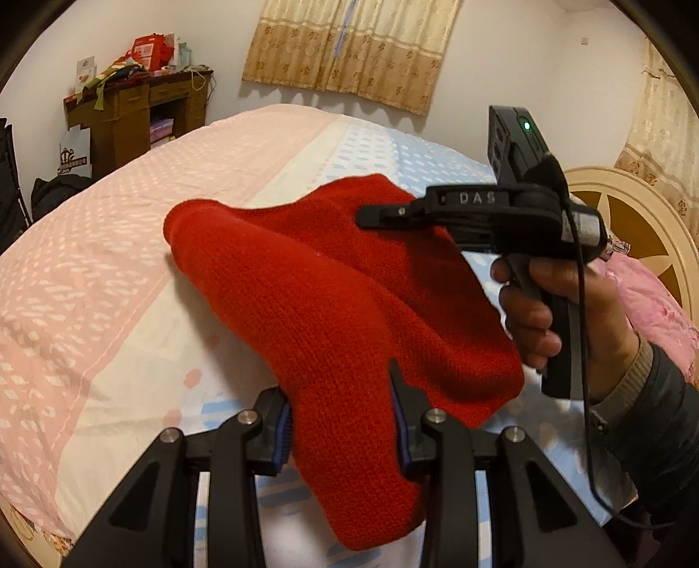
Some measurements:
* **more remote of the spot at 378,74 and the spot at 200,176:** The spot at 378,74
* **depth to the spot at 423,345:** 13.3cm
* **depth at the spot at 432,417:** 7.5cm
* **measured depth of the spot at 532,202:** 10.9cm
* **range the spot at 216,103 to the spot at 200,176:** 217.8cm
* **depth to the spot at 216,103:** 167.0cm
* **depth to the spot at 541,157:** 11.8cm
